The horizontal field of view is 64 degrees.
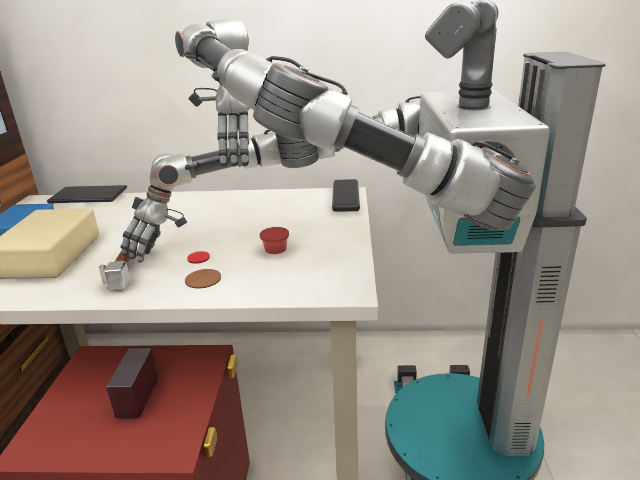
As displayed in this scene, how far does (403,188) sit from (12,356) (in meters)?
1.52

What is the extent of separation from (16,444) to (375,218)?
1.37 m

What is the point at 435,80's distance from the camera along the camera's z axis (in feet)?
5.88

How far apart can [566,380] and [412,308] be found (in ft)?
2.12

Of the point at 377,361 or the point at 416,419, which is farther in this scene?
the point at 377,361

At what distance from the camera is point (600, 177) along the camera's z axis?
1.92 meters

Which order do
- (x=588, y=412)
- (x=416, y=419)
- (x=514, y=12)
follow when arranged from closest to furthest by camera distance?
(x=416, y=419) < (x=514, y=12) < (x=588, y=412)

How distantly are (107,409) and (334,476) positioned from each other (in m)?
0.75

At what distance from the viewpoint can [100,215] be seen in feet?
5.54

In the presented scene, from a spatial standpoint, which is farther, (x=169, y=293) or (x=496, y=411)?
(x=496, y=411)

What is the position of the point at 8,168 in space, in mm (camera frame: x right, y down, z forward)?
(-1079, -248, 1778)

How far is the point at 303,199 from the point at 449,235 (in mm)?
790

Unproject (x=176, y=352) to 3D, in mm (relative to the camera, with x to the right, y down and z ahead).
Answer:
(-404, 317, 1445)

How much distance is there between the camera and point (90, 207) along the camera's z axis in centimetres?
175.5

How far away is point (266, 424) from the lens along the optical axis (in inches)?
71.76

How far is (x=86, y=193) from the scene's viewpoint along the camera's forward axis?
6.035 ft

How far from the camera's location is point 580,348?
2.12 meters

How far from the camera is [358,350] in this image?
216.7 centimetres

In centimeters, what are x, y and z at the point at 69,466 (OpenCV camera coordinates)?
(-54.2, 49.0, 111.1)

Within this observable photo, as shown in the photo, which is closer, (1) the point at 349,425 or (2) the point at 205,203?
(1) the point at 349,425

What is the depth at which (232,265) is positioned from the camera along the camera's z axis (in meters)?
1.35

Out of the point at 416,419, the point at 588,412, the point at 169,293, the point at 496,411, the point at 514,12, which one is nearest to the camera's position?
the point at 169,293

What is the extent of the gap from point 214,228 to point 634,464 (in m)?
1.50
